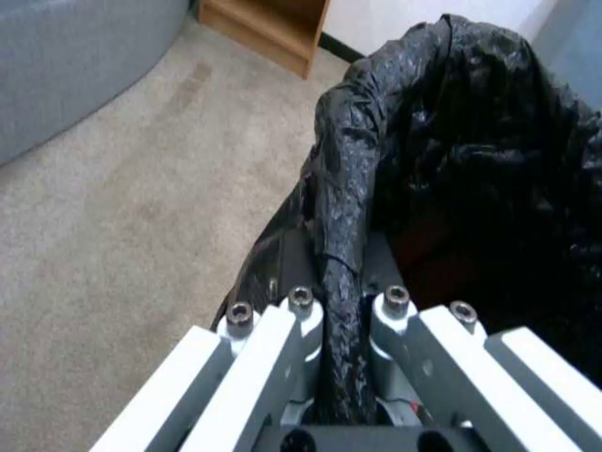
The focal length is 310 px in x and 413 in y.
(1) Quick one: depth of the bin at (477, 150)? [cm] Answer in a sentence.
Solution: The distance between the lens and the bin at (477, 150) is 17.9 cm.
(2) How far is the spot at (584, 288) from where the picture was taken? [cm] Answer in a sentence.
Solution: The spot at (584, 288) lies at roughly 20.4 cm from the camera.
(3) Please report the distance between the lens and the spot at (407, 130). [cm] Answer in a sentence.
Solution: The spot at (407, 130) has a depth from the camera of 15.8 cm.
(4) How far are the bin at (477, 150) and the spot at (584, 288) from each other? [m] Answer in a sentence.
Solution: The estimated distance from the spot at (584, 288) to the bin at (477, 150) is 0.110 m.
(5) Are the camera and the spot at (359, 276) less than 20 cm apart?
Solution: Yes
